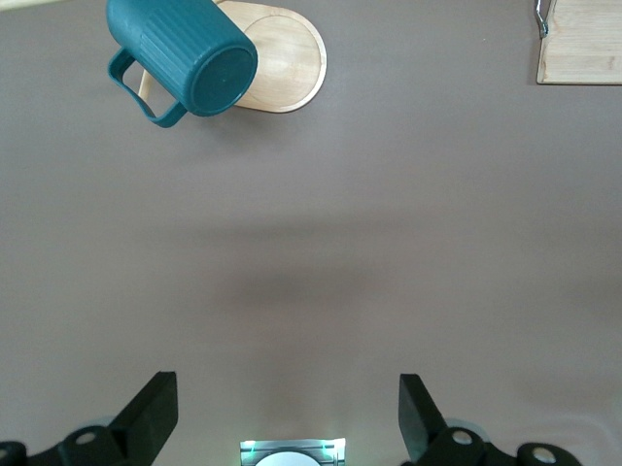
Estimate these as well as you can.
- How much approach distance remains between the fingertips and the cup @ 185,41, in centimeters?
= 13.3
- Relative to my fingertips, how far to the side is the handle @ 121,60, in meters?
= left: 0.156
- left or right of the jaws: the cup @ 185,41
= left
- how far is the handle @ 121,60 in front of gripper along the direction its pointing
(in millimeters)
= 176
